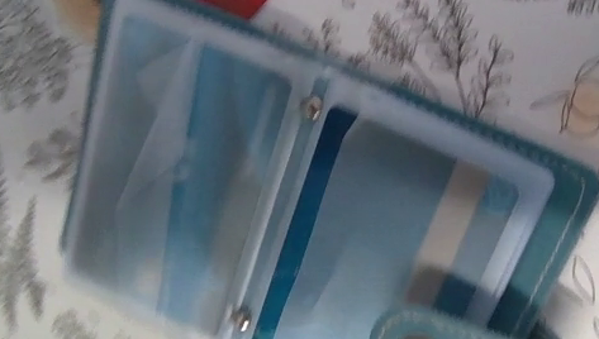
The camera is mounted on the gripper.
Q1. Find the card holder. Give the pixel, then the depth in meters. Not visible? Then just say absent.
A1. column 323, row 251, 0.149 m

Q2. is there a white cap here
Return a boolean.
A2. false

